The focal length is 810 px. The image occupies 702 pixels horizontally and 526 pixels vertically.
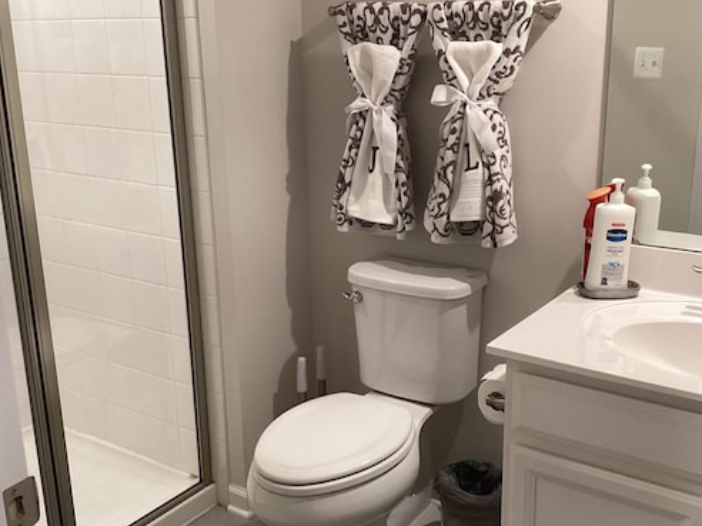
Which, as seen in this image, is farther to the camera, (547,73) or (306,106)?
(306,106)

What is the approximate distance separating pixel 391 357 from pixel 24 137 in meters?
1.09

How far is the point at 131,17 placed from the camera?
2267 mm

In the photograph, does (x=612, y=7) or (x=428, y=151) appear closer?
(x=612, y=7)

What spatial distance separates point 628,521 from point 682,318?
46cm

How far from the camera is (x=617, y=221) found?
5.93 ft

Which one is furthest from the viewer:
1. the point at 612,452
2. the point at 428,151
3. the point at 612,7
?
the point at 428,151

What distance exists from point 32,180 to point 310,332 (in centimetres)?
96

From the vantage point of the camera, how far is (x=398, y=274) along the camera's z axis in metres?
2.21

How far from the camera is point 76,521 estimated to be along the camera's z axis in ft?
7.53

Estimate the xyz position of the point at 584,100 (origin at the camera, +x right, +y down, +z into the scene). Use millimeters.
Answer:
(566, -395, 1954)

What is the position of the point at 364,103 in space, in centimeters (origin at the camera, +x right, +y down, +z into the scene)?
(4, -42, 216)

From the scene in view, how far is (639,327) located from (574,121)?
0.55 m

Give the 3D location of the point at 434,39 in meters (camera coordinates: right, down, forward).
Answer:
(0.21, -0.56, 2.03)

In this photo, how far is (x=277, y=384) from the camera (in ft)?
8.35

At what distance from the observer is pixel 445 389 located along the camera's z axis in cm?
220

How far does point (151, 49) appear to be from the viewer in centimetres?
227

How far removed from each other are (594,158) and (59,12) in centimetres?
152

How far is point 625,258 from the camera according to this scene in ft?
6.04

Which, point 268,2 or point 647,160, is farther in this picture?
point 268,2

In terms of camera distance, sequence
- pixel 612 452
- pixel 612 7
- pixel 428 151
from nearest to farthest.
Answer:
pixel 612 452, pixel 612 7, pixel 428 151

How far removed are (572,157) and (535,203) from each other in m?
0.16

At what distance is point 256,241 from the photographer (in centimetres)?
238
